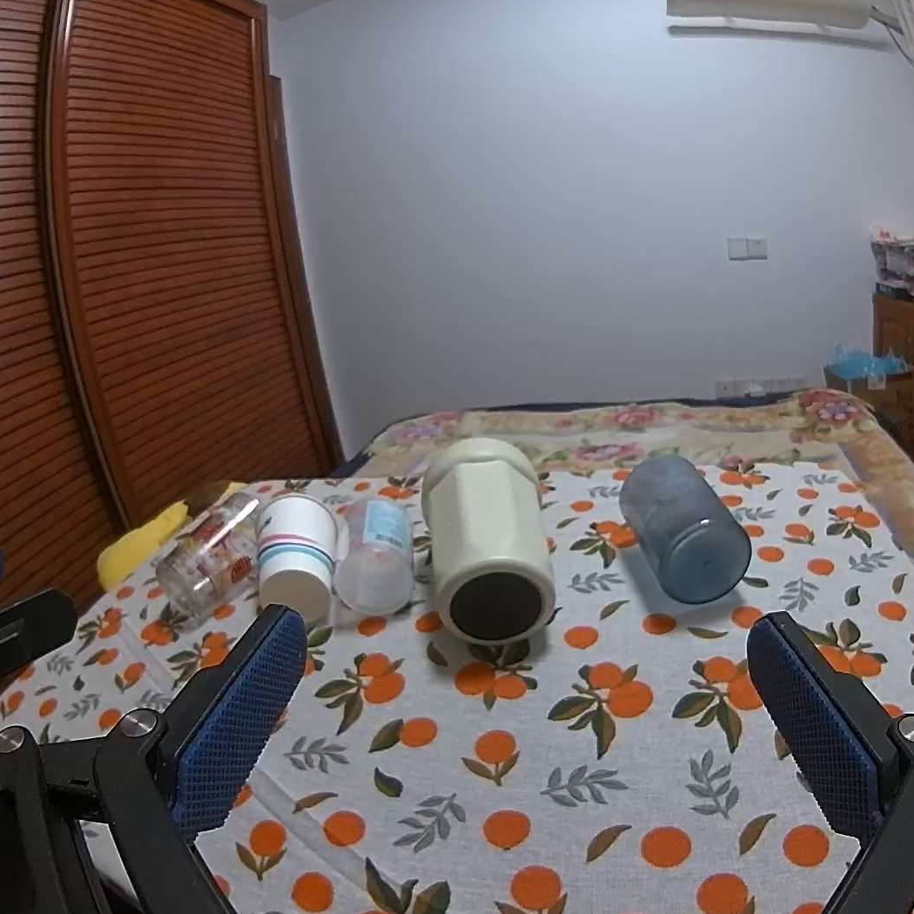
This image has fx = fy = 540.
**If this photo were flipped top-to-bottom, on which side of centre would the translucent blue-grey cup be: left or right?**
right

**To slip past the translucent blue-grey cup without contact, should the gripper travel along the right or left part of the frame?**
left

